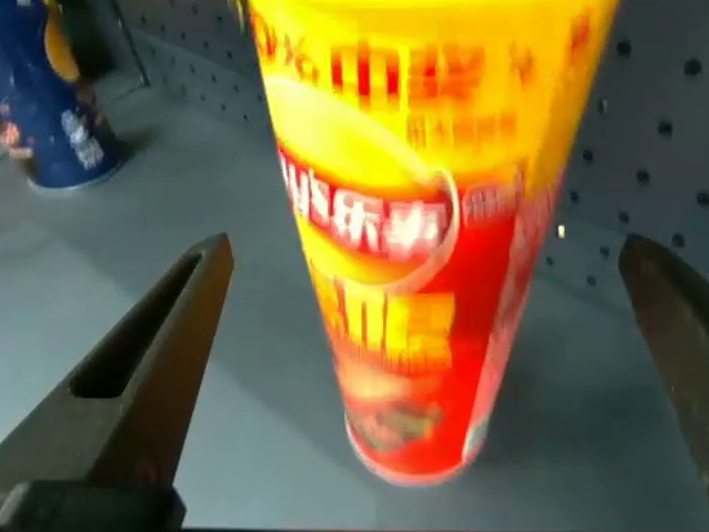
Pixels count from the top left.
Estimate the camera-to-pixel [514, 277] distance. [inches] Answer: 4 in
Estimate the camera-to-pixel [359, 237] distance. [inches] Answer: 4 in
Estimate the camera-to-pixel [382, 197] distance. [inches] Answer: 3 in
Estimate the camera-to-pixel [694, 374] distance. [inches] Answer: 3 in
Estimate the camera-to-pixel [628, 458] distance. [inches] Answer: 9 in
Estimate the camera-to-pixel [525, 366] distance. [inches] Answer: 10 in
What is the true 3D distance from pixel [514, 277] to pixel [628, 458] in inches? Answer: 6 in
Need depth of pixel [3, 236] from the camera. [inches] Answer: 13 in
